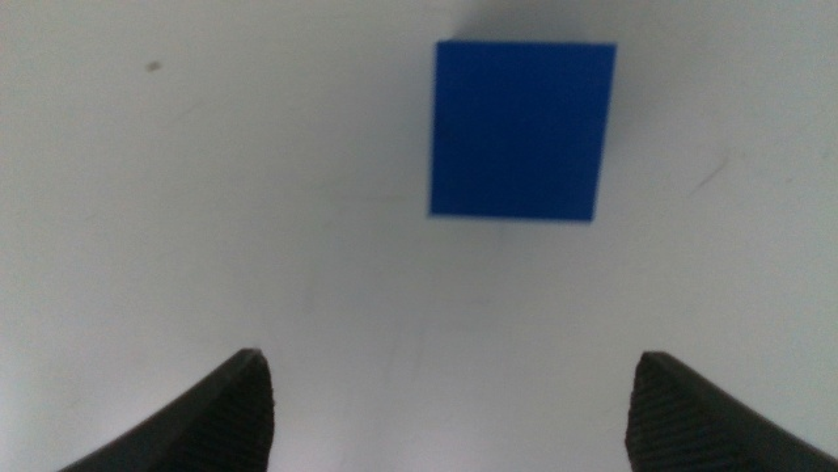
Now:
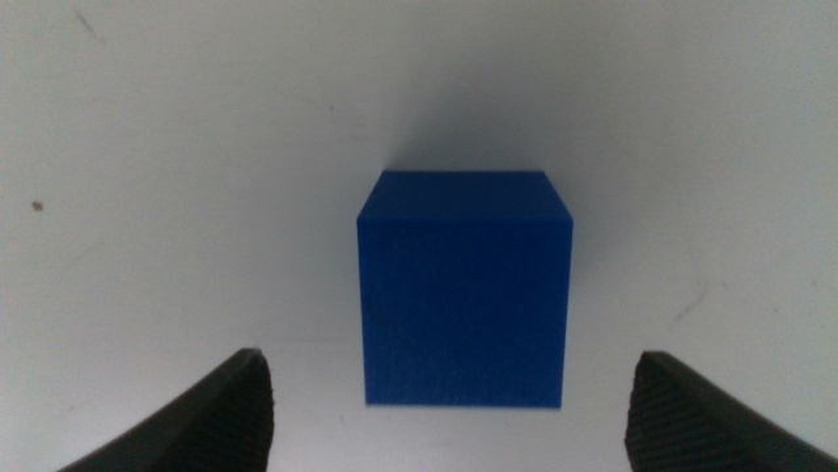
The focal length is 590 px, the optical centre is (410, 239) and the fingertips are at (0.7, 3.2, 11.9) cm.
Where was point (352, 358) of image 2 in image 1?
[410, 211]
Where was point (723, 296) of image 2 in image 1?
[742, 165]
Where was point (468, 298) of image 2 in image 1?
[522, 115]
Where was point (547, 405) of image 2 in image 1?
[581, 215]
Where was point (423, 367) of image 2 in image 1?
[480, 177]
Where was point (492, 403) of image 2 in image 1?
[535, 214]
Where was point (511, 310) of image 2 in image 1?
[557, 126]
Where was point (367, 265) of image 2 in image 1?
[439, 86]
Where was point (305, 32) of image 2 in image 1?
out of view
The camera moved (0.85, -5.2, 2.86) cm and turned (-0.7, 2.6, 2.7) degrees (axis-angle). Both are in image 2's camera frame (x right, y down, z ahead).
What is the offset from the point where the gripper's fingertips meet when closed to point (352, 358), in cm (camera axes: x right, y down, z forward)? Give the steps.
Same point in image 1: (410, 211)
Lens distortion: small
Corrected for the turn = (410, 211) rotated by (0.7, -2.6, -2.7) degrees = (382, 204)
Disparity in y = 204 - 358 = -154 px
Pixels from centre = 204 - 239 = -35 px
Depth = (focal length × move down - pixels from centre × move ahead) / disparity = (590 × (-5.2) - (-35) × 2.86) / (-154) = (-3068 - (-100.1)) / (-154) = -2967.9 / (-154) = 19.3 cm
Right of the camera = (x - centre x) × depth / focal length = (352 - 410) × 19.3 / 590 = -1.9 cm
Down from the camera = (y - centre y) × depth / focal length = (358 - 239) × 19.3 / 590 = 3.9 cm
Offset = (right, down, depth) - fingertips = (-1.9, 3.9, 19.3) - (0.7, 3.2, 11.9) = (-2.6, 0.7, 7.4) cm
Would closing now pinch that exact spot? no
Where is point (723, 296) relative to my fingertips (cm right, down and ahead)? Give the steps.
Same point in image 1: (742, 165)
Lens distortion: small
Corrected for the turn = (742, 165) rotated by (0.7, -2.6, -2.7) degrees = (704, 145)
Disparity in y = 145 - 296 = -151 px
Pixels from centre = 145 - 239 = -94 px
Depth = (focal length × move down - pixels from centre × move ahead) / disparity = (590 × (-5.2) - (-94) × 2.86) / (-151) = (-3068 - (-268.84)) / (-151) = -2799.16 / (-151) = 18.5 cm
Right of the camera = (x - centre x) × depth / focal length = (723 - 410) × 18.5 / 590 = 9.8 cm
Down from the camera = (y - centre y) × depth / focal length = (296 - 239) × 18.5 / 590 = 1.8 cm
Offset = (right, down, depth) - fingertips = (9.8, 1.8, 18.5) - (0.7, 3.2, 11.9) = (9.1, -1.4, 6.6) cm
Would closing now pinch that exact spot? no
